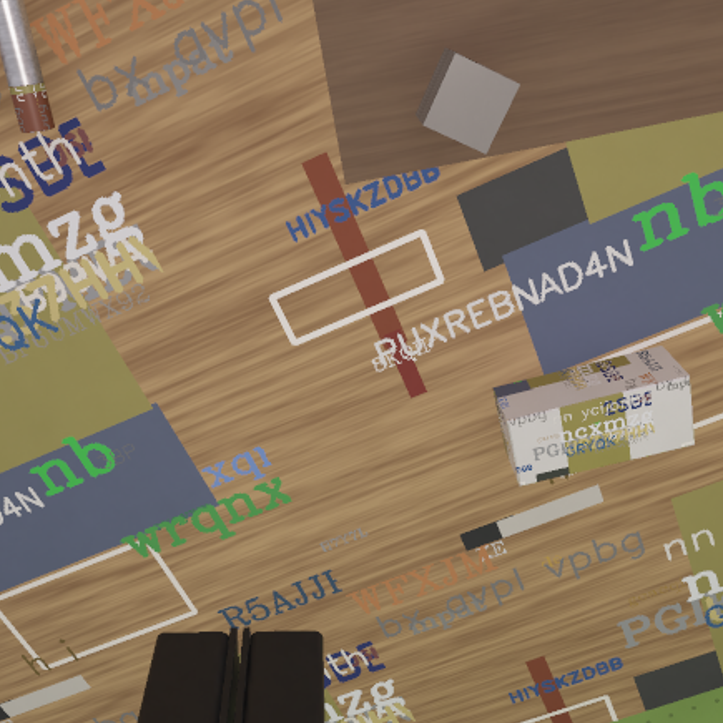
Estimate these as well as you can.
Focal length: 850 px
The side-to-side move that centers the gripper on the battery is 10.6 cm to the left.
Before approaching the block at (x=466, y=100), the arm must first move 7.4 cm to the right and 4.7 cm up.
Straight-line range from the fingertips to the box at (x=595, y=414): 31.2 cm.
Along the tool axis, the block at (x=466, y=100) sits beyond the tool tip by 26.7 cm.
